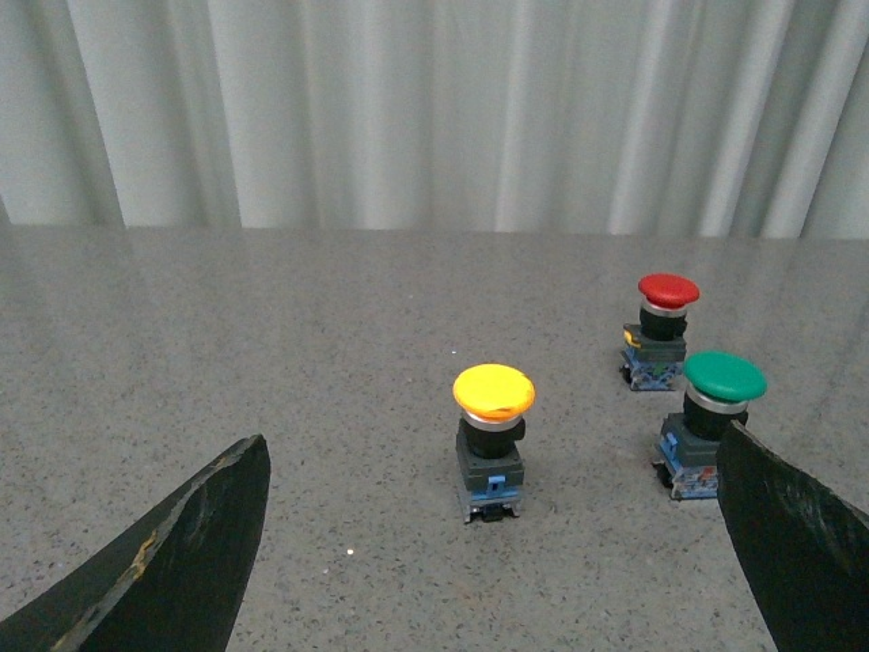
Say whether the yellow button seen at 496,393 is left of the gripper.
No.
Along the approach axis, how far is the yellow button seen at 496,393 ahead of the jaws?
12.7 cm.
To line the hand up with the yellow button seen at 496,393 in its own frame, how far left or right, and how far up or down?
Right 2.0 cm / down 8.0 cm.
